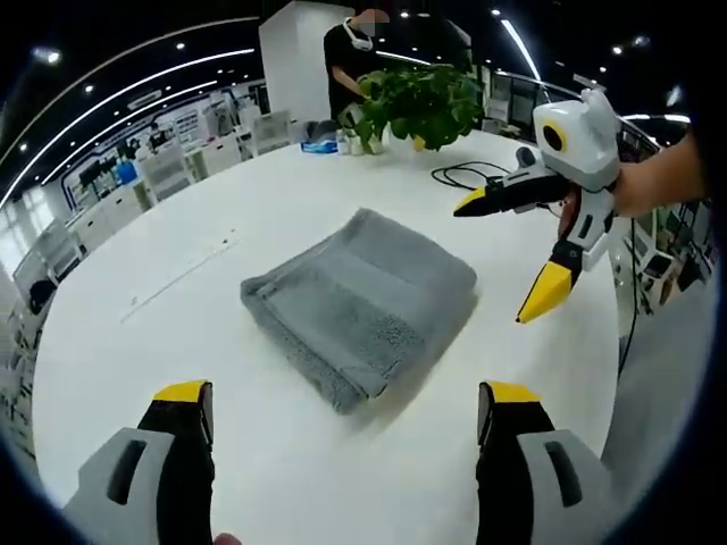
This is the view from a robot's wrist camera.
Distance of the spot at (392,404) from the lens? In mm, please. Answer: Maybe 175 mm.
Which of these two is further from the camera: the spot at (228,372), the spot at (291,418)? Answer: The spot at (228,372) is the more distant one.
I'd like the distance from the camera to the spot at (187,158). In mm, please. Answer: It's about 1803 mm away.
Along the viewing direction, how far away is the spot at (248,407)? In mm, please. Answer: Close to 176 mm.
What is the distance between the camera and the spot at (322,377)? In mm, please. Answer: Looks like 165 mm.
